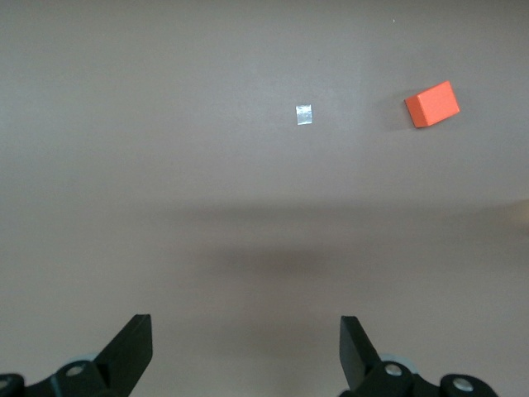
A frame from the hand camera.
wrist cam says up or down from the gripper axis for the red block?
up

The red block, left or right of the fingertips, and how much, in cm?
right by 25.2cm

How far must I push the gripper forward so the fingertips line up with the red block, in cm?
31.8cm

